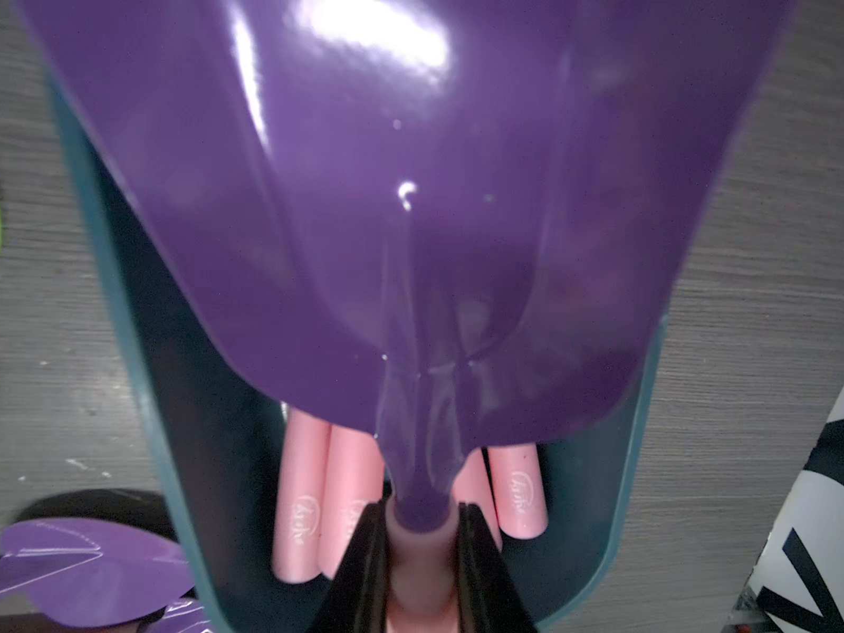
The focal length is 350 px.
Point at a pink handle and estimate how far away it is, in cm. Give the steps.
Position in the image: (305, 444)
Opposite edges: (277, 494), (321, 498)
Span in pixels = √((321 - 277)² + (498 - 494)²) = 44 px
Physical span ≈ 1.9 cm
Distance from the camera = focal length × physical span / span in pixels = 350 × 1.9 / 44 = 15.1 cm
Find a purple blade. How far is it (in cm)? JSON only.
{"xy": [97, 572], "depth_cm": 18.3}
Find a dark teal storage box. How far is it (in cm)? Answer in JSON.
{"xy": [213, 425], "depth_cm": 13.0}
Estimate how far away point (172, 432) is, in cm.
10.9
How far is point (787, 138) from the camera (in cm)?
17.7
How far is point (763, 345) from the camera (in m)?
0.21
